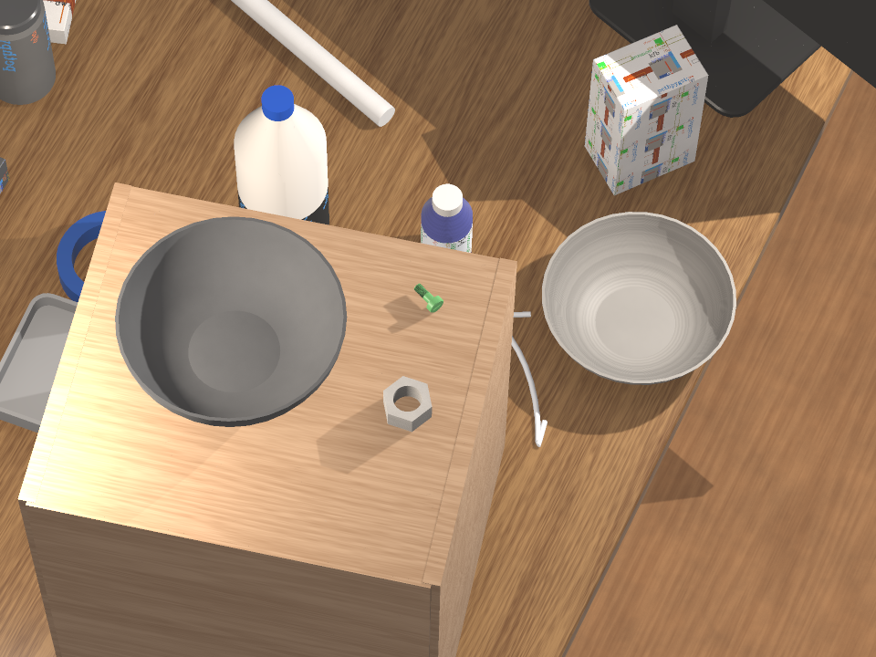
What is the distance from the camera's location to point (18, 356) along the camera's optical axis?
10.666 ft

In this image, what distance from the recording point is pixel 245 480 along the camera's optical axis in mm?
2781

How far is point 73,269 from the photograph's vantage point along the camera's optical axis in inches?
128.87

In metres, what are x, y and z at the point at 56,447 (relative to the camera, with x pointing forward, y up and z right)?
(2.794, -0.102, -0.326)

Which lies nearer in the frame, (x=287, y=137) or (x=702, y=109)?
(x=287, y=137)

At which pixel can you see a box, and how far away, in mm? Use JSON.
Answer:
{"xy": [645, 109], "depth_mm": 3220}

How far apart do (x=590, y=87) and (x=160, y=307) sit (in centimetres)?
62.9

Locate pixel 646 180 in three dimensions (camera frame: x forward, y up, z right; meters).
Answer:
(3.352, 0.152, 0.214)

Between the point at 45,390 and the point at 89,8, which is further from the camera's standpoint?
the point at 89,8

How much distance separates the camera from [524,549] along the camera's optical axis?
10.377 ft

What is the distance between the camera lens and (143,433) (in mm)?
2801

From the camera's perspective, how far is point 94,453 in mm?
2792

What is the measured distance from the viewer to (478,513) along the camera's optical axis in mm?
3032

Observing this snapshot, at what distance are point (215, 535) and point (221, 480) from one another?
0.167 ft

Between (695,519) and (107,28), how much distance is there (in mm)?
988

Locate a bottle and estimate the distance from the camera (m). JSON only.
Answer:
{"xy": [447, 220], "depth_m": 3.219}

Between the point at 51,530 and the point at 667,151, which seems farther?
the point at 667,151

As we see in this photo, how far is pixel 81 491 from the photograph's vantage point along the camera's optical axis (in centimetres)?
277.5

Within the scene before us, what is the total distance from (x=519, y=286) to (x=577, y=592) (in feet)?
1.112
